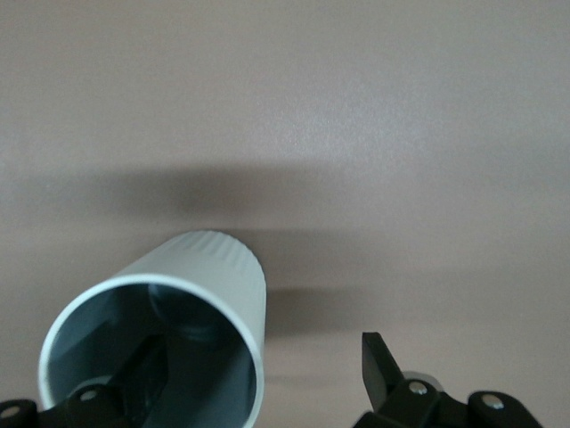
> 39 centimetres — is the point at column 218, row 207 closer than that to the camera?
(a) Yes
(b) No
a
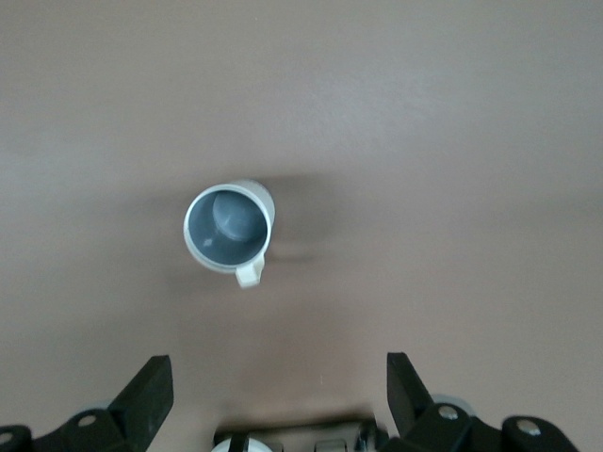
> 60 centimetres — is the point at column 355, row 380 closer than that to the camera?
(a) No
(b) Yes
b
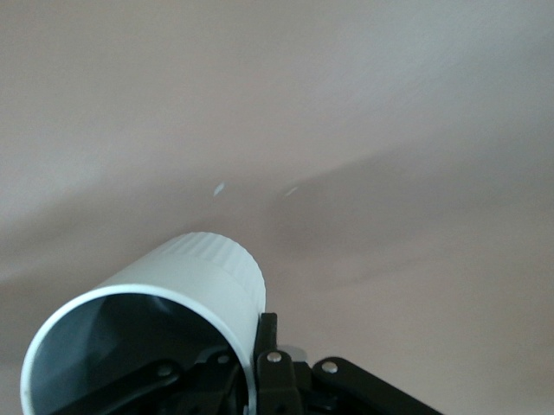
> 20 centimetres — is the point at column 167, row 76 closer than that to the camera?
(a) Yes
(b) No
b
